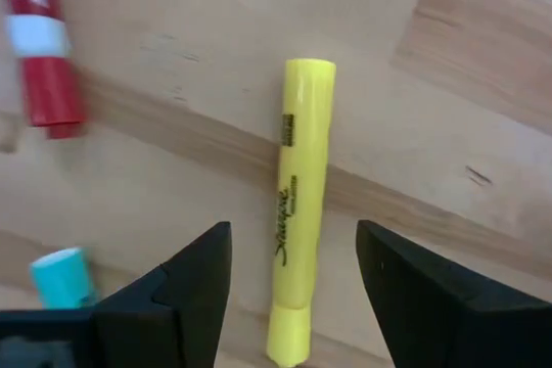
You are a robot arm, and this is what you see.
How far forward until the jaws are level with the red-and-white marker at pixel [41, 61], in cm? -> Roughly 2.7cm.
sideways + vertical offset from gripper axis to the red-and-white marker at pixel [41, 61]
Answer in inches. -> The alignment correction needed for the red-and-white marker at pixel [41, 61] in the gripper frame is 3.6in to the left and 2.1in up.
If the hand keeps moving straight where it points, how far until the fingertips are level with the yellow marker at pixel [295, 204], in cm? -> About 1.9cm along the axis.
